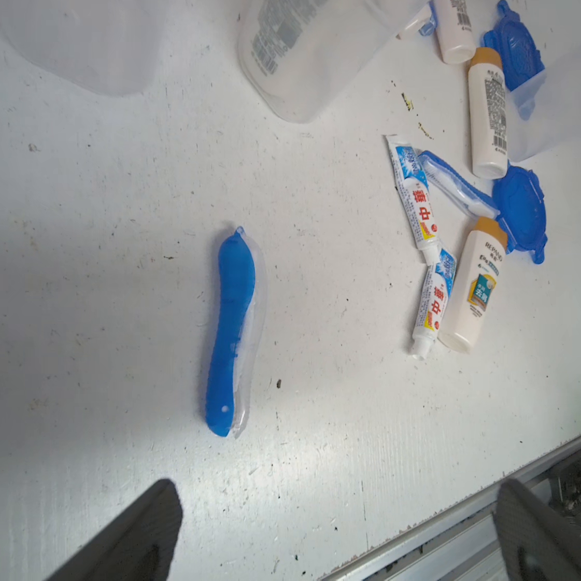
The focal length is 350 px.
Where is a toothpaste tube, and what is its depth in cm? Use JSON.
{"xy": [409, 178], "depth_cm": 28.9}
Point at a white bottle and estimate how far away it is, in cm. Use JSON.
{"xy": [485, 76], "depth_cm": 34.7}
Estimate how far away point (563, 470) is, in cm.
36.5
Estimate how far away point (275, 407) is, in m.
0.217
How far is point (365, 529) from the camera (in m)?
0.240
